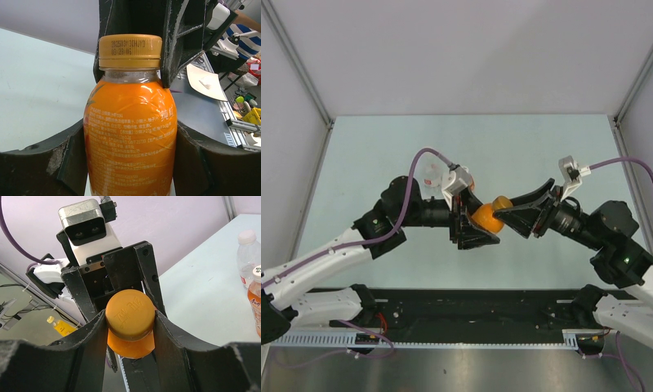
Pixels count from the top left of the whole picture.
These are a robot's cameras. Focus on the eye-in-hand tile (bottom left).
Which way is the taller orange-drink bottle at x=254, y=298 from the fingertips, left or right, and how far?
Right 23.5 cm
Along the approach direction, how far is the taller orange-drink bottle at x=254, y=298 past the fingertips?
Around 10.2 cm
